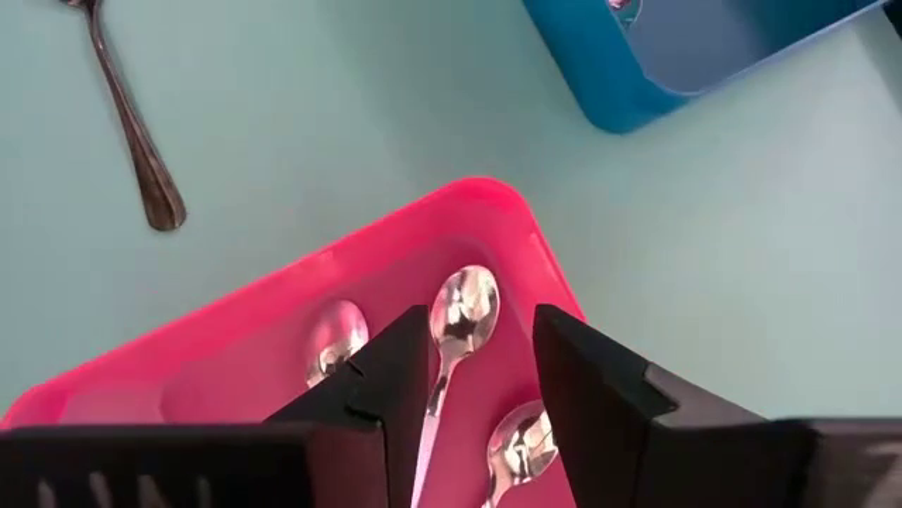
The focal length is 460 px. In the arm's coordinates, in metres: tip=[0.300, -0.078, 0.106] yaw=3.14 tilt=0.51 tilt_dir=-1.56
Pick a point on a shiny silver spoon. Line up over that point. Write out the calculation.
Shiny silver spoon: at (522, 452)
Spot straight below the gripper: (472, 333)
Gap right in the picture ≈ 0.021 m
Gap up in the picture ≈ -0.051 m
Picture right, in the arm's axes = (cos(yaw), sin(yaw)) = (cos(3.14), sin(3.14)) = (-1.000, 0.002)
Picture up, in the arm's axes = (-sin(yaw), cos(yaw)) = (-0.002, -1.000)
Move = gap right × picture right + gap up × picture up = 0.021 × (-1.000, 0.002) + (-0.051) × (-0.002, -1.000) = (-0.021, 0.051) m
New position = tip + move = (0.300, -0.078) + (-0.021, 0.051) = (0.279, -0.027) m
Distance to move = √((-0.021)² + 0.051²) = 0.055 m
Lined up before the move (within 0.02 m)? 0.055 ≥ 0.02, so no
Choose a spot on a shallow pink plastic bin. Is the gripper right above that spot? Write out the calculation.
Shallow pink plastic bin: at (212, 369)
Spot straight below the gripper: (472, 333)
Gap right in the picture ≈ -0.118 m
Gap up in the picture ≈ -0.017 m
Picture right, in the arm's axes = (cos(yaw), sin(yaw)) = (cos(3.14), sin(3.14)) = (-1.000, 0.002)
Picture up, in the arm's axes = (-sin(yaw), cos(yaw)) = (-0.002, -1.000)
Move = gap right × picture right + gap up × picture up = -0.118 × (-1.000, 0.002) + (-0.017) × (-0.002, -1.000) = (0.118, 0.017) m
New position = tip + move = (0.300, -0.078) + (0.118, 0.017) = (0.418, -0.061) m
Distance to move = √(0.118² + 0.017²) = 0.119 m
Lined up (within 0.02 m)? 0.119 ≥ 0.02, so no
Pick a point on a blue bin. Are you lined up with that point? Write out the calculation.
Blue bin: at (640, 68)
Spot straight below the gripper: (472, 333)
Gap right in the picture ≈ 0.058 m
Gap up in the picture ≈ 0.094 m
Picture right, in the arm's axes = (cos(yaw), sin(yaw)) = (cos(3.14), sin(3.14)) = (-1.000, 0.002)
Picture up, in the arm's axes = (-sin(yaw), cos(yaw)) = (-0.002, -1.000)
Move = gap right × picture right + gap up × picture up = 0.058 × (-1.000, 0.002) + 0.094 × (-0.002, -1.000) = (-0.058, -0.094) m
New position = tip + move = (0.300, -0.078) + (-0.058, -0.094) = (0.242, -0.172) m
Distance to move = √((-0.058)² + (-0.094)²) = 0.110 m
Lined up (within 0.02 m)? 0.110 ≥ 0.02, so no
